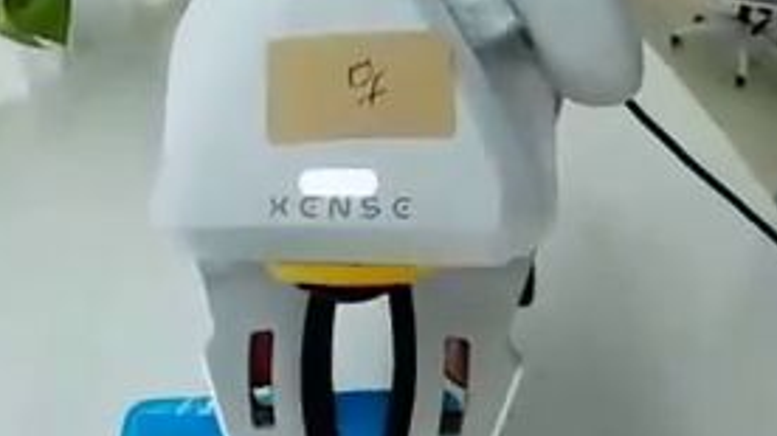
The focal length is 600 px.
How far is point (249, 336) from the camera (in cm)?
15.5
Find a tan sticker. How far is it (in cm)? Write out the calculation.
Position in the image: (336, 85)
Edge pixels: (269, 91), (454, 81)
Size in the image = sqrt((454 - 269)^2 + (91 - 81)^2) = 185 px
Physical size: about 2.5 cm
Depth = focal length * physical size / size in the image = 600 * 2.5 / 185 = 8.1 cm
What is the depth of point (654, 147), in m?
0.370
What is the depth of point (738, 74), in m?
1.734
